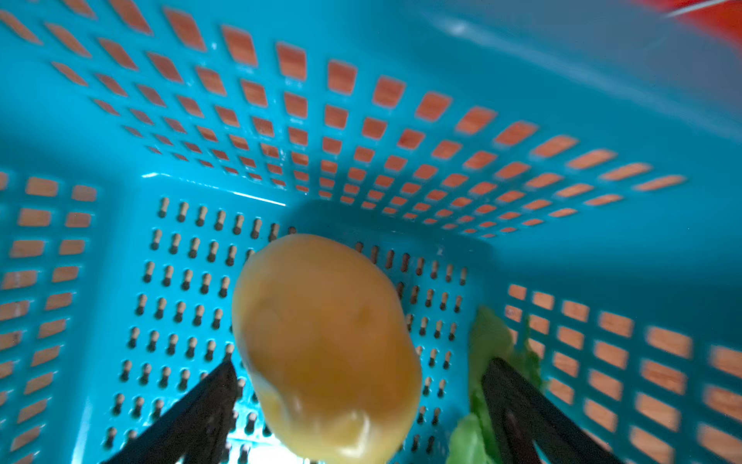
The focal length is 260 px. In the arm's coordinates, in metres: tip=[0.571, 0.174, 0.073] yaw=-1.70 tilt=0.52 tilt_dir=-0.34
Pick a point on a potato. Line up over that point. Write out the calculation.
Potato: pixel (321, 321)
Spot straight below the gripper: (359, 372)
Error right in the image ≈ -0.013 m
Error up in the image ≈ 0.018 m
Image right, in the arm's axes = (cos(yaw), sin(yaw)) = (cos(-1.70), sin(-1.70)) = (-0.129, -0.992)
Image up, in the arm's axes = (-sin(yaw), cos(yaw)) = (0.992, -0.129)
Move = error right × image right + error up × image up = -0.013 × (-0.129, -0.992) + 0.018 × (0.992, -0.129) = (0.020, 0.011) m
New position = tip + move = (0.571, 0.174) + (0.020, 0.011) = (0.591, 0.185) m
Length of the move = √(0.020² + 0.011²) = 0.023 m
Already lined up (within 0.02 m)? 0.023 ≥ 0.02, so no
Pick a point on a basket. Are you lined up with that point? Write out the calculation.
Basket: pixel (401, 101)
Spot straight below the gripper: (359, 372)
Error right in the image ≈ 0.004 m
Error up in the image ≈ 0.075 m
Image right, in the arm's axes = (cos(yaw), sin(yaw)) = (cos(-1.70), sin(-1.70)) = (-0.129, -0.992)
Image up, in the arm's axes = (-sin(yaw), cos(yaw)) = (0.992, -0.129)
Move = error right × image right + error up × image up = 0.004 × (-0.129, -0.992) + 0.075 × (0.992, -0.129) = (0.074, -0.014) m
New position = tip + move = (0.571, 0.174) + (0.074, -0.014) = (0.645, 0.160) m
Length of the move = √(0.074² + (-0.014)²) = 0.075 m
Lined up (within 0.02 m)? 0.075 ≥ 0.02, so no
